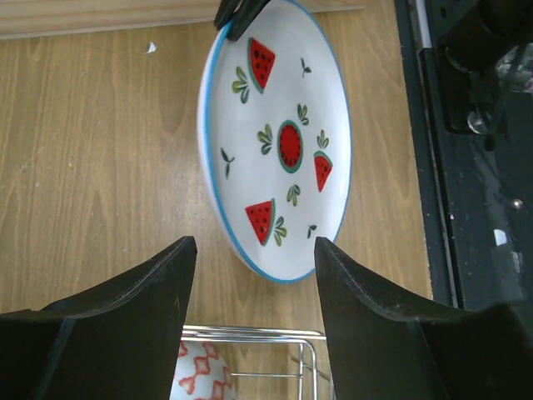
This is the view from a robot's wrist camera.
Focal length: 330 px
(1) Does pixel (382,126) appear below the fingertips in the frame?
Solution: no
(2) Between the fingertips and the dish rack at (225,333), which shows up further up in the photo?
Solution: the fingertips
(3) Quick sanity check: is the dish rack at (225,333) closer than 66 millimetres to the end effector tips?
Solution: no
